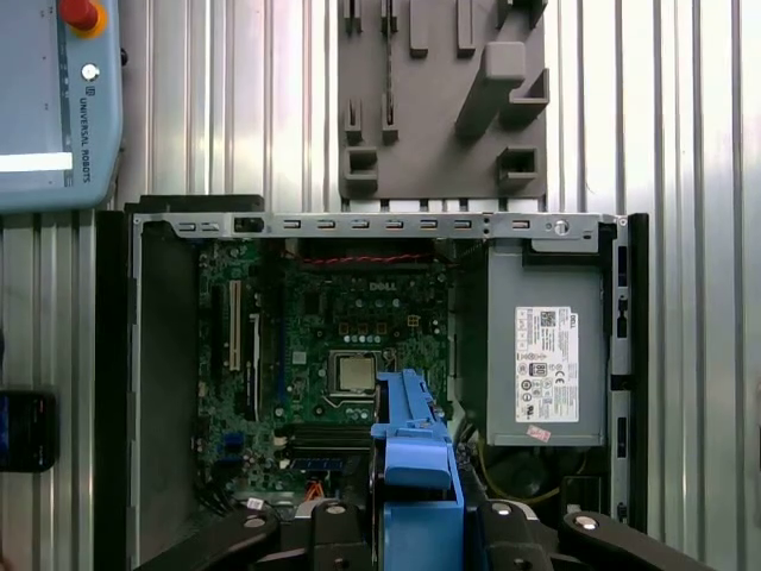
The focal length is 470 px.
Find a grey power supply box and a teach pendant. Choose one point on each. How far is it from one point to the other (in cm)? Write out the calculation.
Grey power supply box: at (547, 356), depth ≈ 31.5 cm
Teach pendant: at (52, 95), depth ≈ 43.9 cm
Gap across the image ≈ 47.9 cm
Depth gap = 43.9 − 31.5 = 12.4 cm
Distance = √(gap across the image² + depth gap²) = √(47.9² + 12.4²) = 49.5 cm
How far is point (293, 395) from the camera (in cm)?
45.5
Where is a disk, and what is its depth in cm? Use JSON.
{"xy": [417, 458], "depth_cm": 12.3}
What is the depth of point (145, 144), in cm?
47.4
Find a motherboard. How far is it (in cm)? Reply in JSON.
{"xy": [345, 333], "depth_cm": 45.2}
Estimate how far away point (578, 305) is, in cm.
31.5
